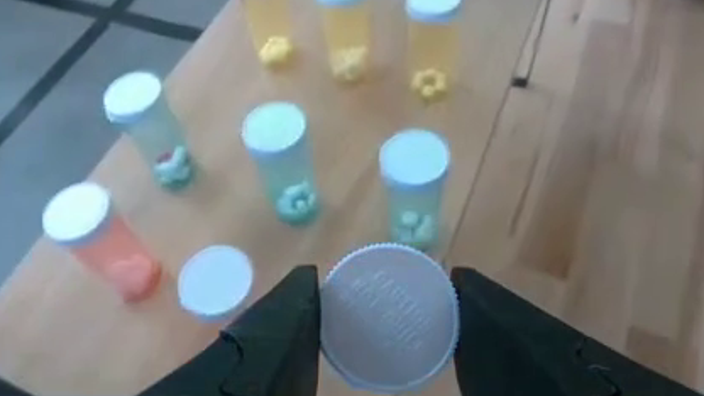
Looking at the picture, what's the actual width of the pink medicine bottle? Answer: About 2.4 cm
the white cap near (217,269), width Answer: About 2.6 cm
